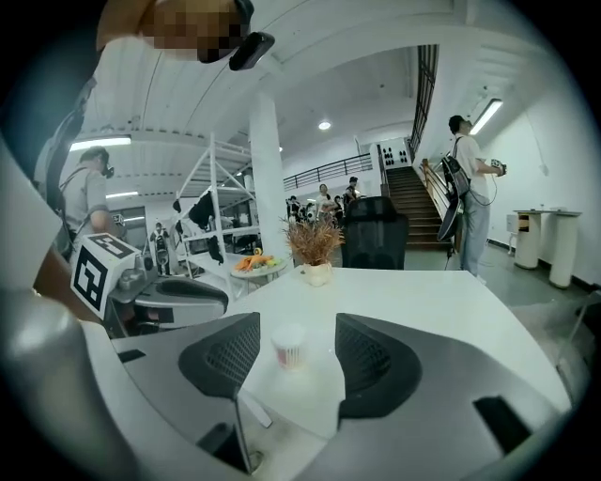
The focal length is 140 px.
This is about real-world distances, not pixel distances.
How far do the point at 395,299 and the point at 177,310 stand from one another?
1.603 feet

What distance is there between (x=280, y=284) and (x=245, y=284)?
1030 mm

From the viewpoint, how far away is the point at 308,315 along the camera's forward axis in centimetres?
35.9

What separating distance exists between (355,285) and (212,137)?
5.223 ft

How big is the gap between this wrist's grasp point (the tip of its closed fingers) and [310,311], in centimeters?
30.4

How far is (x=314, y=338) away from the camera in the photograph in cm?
27.6

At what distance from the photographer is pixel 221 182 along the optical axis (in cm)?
198.6

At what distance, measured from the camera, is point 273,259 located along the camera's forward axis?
4.078ft

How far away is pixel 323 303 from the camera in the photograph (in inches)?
15.82

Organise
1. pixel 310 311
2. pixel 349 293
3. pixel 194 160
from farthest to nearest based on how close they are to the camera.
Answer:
pixel 194 160
pixel 349 293
pixel 310 311

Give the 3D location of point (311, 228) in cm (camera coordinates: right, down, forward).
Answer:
(4.3, -4.3, 44.5)

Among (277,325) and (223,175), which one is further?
(223,175)

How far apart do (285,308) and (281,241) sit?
1.103 metres

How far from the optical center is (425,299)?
0.312 metres

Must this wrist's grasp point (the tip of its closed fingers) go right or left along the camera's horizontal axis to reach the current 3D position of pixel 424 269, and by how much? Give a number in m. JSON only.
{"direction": "right", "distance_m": 1.711}

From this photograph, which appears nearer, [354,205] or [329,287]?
[329,287]

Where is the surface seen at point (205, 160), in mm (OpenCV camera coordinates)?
(-974, -867, 1214)

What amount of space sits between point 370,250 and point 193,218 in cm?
173.6

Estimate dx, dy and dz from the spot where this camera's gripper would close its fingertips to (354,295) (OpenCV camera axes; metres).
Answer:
(0.188, 0.116, 0.314)

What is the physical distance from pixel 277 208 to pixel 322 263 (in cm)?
108.1

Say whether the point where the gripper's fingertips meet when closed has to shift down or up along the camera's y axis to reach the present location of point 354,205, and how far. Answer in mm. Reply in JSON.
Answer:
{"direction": "up", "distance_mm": 318}

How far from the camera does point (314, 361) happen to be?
0.217 meters

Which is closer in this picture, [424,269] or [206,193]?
[206,193]

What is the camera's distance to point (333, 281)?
53.4 centimetres

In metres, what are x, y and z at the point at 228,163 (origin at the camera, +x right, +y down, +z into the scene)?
(-0.839, -0.954, 1.496)

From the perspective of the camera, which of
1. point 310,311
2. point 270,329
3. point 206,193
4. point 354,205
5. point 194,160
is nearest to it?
point 270,329

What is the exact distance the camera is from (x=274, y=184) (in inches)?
54.67
